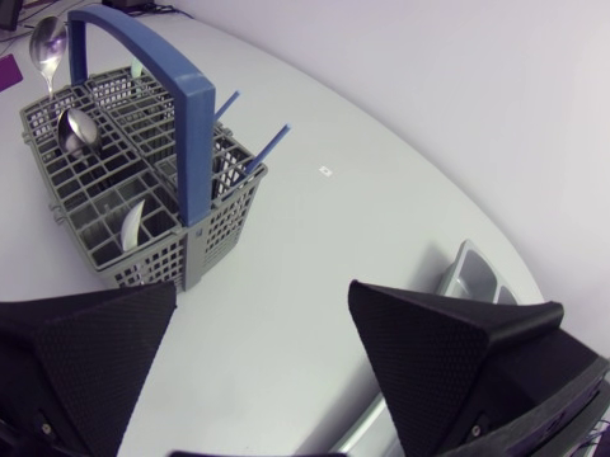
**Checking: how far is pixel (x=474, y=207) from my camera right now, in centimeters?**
About 56.0 cm

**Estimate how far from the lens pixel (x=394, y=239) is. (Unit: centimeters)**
About 40.5 cm

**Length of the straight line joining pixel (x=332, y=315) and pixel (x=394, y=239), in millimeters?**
About 161 mm

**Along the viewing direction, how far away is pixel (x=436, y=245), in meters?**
About 0.435 m

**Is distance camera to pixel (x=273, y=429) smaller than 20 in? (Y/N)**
Y

